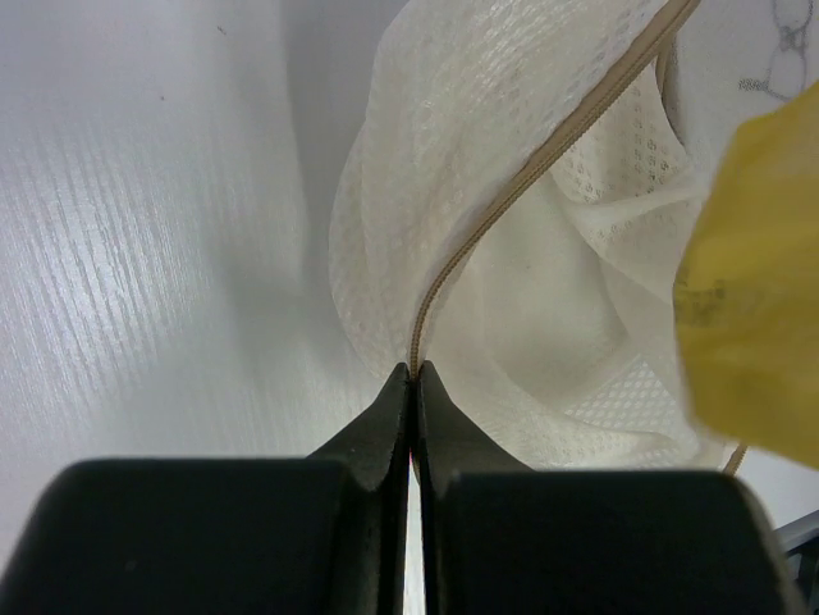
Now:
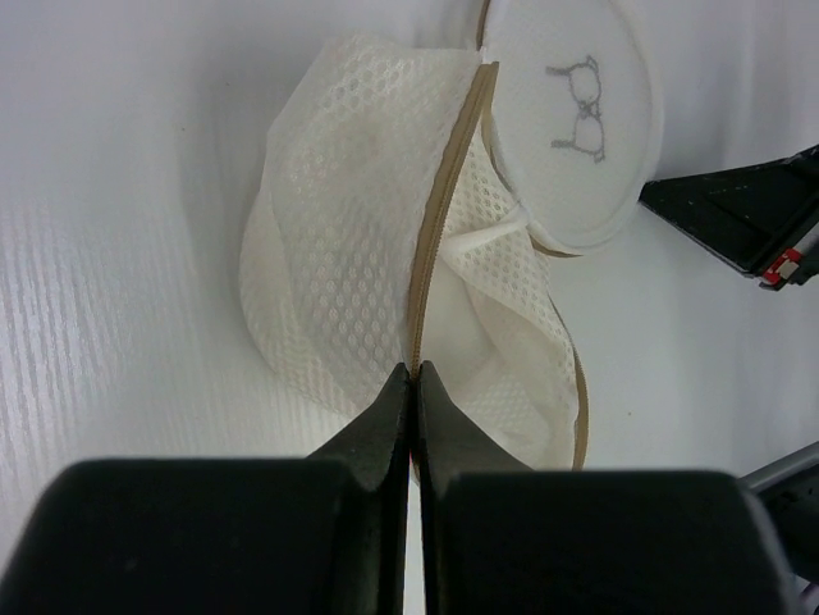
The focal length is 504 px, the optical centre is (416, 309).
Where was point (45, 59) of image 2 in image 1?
out of view
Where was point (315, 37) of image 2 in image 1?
out of view
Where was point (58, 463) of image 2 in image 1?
hidden
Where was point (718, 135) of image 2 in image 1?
out of view
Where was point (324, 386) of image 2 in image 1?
hidden
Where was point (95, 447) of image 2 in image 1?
hidden
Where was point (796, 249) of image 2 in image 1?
out of view
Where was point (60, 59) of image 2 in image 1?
out of view
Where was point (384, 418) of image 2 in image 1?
on the gripper
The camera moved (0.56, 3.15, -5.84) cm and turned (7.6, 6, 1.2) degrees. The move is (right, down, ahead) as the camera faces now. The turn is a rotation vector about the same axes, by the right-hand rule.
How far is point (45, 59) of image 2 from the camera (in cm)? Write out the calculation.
In image 1: out of view, so can't triangulate
Depth by eye ≈ 17.7 cm
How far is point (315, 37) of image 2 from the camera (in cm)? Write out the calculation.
In image 1: out of view, so can't triangulate
Depth by eye ≈ 22.1 cm
